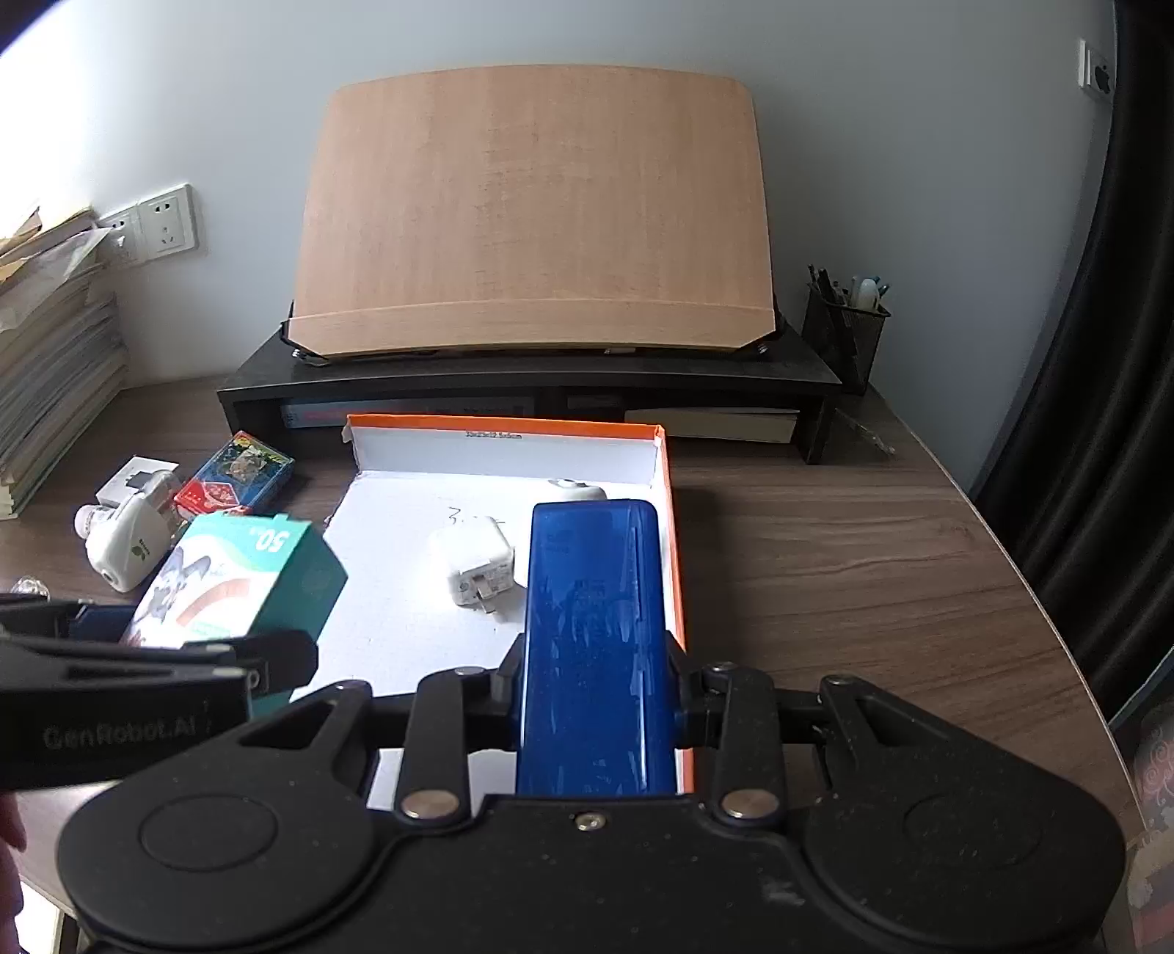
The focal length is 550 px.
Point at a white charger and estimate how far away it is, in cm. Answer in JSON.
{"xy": [475, 555], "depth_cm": 29.3}
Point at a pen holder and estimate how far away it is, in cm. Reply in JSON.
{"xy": [866, 326], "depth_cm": 47.9}
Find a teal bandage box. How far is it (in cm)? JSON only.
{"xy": [238, 574], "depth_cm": 15.1}
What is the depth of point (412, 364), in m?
0.375
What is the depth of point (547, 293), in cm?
38.9
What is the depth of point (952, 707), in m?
0.248
